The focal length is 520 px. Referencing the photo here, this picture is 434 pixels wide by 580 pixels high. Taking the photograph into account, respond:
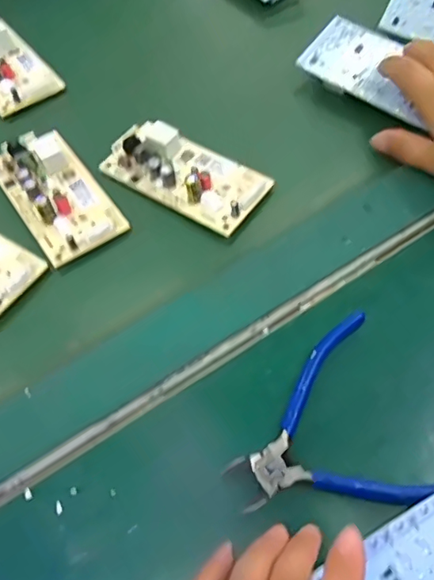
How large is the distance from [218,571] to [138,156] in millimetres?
271

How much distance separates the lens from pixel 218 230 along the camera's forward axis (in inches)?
13.49

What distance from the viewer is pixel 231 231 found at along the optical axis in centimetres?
34.2

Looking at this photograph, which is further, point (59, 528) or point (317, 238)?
point (317, 238)

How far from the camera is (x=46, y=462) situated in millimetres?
276

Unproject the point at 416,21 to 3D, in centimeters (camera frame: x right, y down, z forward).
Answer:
(15.5, -20.7, 40.9)

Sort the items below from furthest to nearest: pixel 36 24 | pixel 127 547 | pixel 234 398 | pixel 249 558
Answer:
pixel 36 24, pixel 234 398, pixel 127 547, pixel 249 558

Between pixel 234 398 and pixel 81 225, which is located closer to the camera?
pixel 234 398

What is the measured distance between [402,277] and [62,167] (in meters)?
0.248

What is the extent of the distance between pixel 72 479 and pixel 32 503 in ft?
0.073

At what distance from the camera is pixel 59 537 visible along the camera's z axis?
0.258 meters

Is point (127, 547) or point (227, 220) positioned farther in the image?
point (227, 220)

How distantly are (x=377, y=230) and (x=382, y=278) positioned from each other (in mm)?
31

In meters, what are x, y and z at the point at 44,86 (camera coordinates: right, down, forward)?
(-0.135, -0.160, 0.431)

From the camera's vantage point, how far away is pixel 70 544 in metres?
0.257

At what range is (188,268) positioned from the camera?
34.5 centimetres

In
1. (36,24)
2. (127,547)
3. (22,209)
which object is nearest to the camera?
(127,547)

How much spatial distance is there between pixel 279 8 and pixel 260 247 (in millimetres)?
248

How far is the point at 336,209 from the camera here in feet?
1.125

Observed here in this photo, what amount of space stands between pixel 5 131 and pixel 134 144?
0.114m

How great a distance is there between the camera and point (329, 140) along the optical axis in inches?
15.44

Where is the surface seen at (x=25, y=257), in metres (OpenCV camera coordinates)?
(-0.124, -0.020, 0.348)

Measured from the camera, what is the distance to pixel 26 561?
0.830 ft
